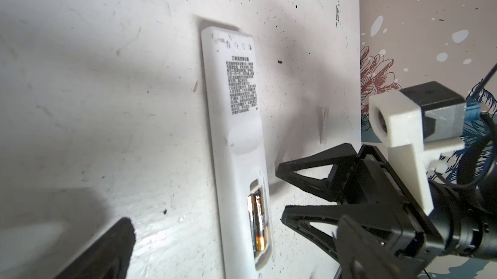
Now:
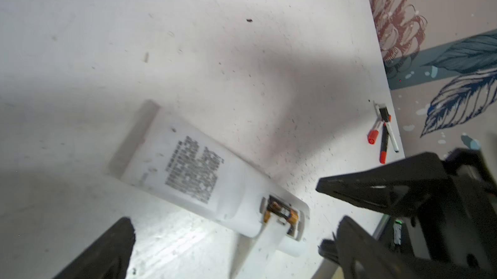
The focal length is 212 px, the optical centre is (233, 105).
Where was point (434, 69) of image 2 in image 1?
hidden
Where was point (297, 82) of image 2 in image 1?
[303, 127]
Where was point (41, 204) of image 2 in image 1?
[70, 248]
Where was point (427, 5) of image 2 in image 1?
[405, 77]
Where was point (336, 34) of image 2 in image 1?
[335, 85]
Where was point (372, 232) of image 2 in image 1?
[331, 278]
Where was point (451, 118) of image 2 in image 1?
hidden
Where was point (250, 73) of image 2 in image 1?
[272, 114]
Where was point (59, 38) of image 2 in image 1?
[124, 54]
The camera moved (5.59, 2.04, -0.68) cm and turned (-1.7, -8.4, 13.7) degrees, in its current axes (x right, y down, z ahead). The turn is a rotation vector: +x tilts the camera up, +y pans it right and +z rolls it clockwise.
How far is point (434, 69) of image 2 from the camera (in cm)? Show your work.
In image 1: hidden, so can't triangulate
Depth ≈ 57.2 cm
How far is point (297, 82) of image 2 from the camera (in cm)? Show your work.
In image 1: (303, 127)
Lens distortion: small
Corrected for the turn = (303, 127) rotated by (1.7, 8.4, -13.7) degrees = (342, 100)
Disparity in x = 342 - 297 = 45 px
Pixels from centre = 342 - 233 = 109 px
Depth = (focal length · move right - pixels from centre · move ahead) / disparity = (212 · 5.59 - 109 · (-0.68)) / 45 = (1185.08 - (-74.12)) / 45 = 1259.2 / 45 = 28.0 cm
